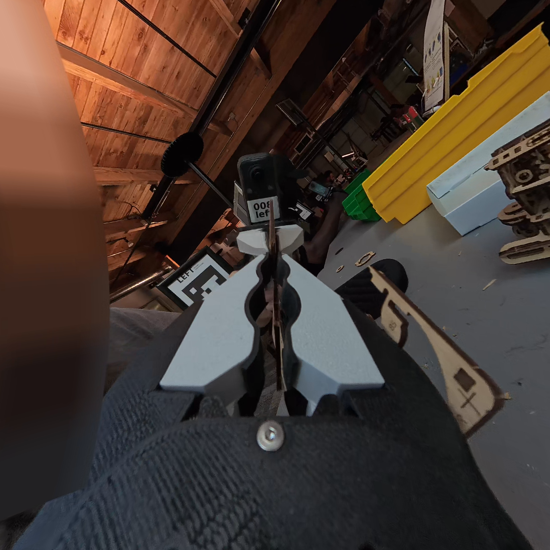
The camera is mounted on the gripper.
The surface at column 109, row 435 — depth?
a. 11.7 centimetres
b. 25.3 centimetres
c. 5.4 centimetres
c
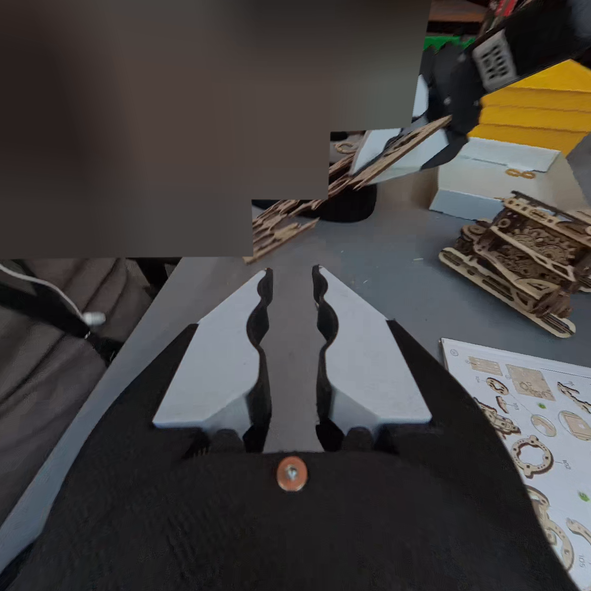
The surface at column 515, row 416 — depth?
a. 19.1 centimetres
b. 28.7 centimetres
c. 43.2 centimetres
a
